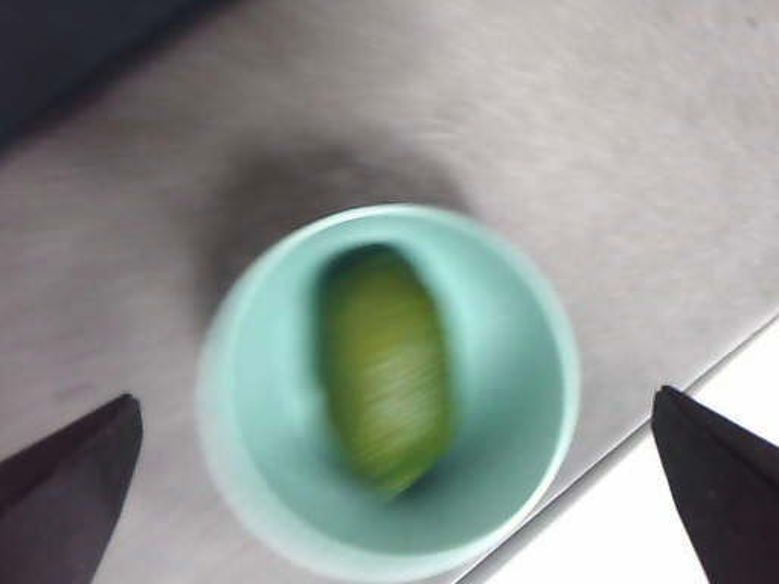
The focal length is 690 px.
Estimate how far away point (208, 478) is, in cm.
26.6
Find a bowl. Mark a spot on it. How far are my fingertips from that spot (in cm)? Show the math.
Where the fingertips would meet: at (405, 409), depth ≈ 12.3 cm
Bowl: at (285, 421), depth ≈ 25.2 cm
Forward = object depth - fingertip depth = 25.2 - 12.3 = 12.9 cm
Right of the fingertips ≈ -4.3 cm
Down from the fingertips ≈ 3.5 cm
Straight-line distance = √(forward² + right² + down²) = √(12.9² + (-4.3)² + 3.5²) = 14.0 cm
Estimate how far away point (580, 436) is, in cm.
28.7
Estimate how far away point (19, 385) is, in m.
0.258
